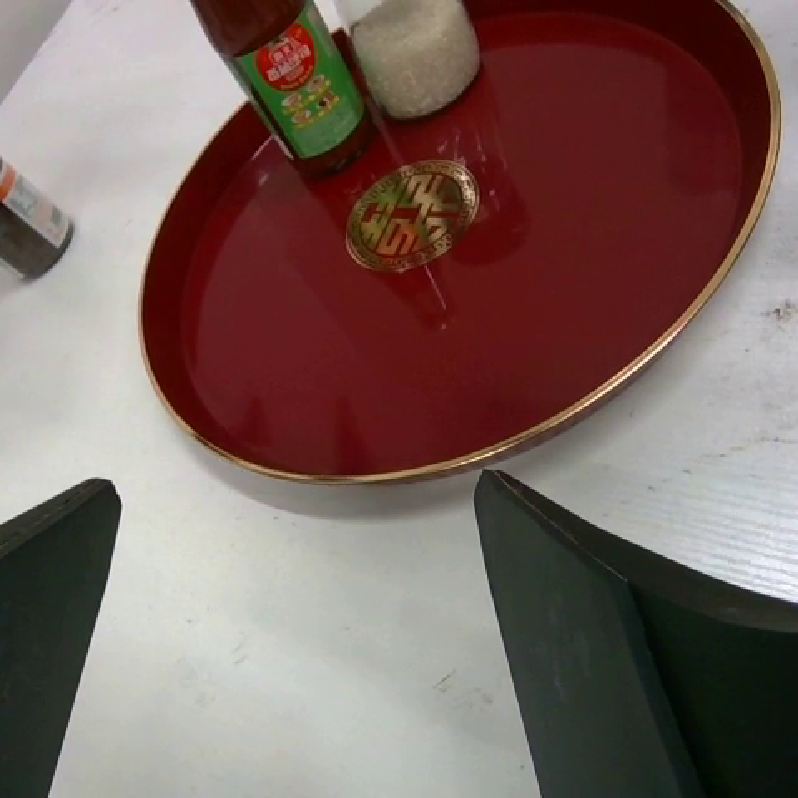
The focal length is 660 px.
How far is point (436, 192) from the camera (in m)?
0.32
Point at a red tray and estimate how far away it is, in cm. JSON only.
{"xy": [326, 348], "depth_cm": 31.0}
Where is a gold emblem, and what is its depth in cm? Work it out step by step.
Pixel: (419, 208)
Endpoints: (347, 248), (476, 183)
Size in the image = sqrt((476 - 347)^2 + (248 - 183)^2) = 144 px
Real size: about 7.0 cm
Distance from the camera = focal length * real size / size in the image = 660 * 7.0 / 144 = 32.1 cm
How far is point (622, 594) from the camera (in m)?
0.08
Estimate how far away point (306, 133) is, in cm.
34.2
